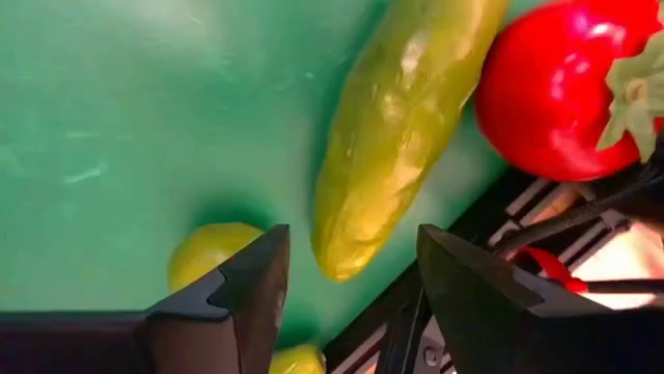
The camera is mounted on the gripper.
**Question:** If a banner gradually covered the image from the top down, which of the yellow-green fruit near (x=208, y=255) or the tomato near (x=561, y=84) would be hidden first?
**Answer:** The tomato.

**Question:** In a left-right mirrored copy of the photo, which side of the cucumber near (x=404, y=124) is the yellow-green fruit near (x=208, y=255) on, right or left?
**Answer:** Right.

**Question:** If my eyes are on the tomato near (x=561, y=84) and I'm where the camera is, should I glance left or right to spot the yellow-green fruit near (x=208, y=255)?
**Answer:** Left.

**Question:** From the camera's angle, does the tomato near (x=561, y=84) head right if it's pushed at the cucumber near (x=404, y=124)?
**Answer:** No.

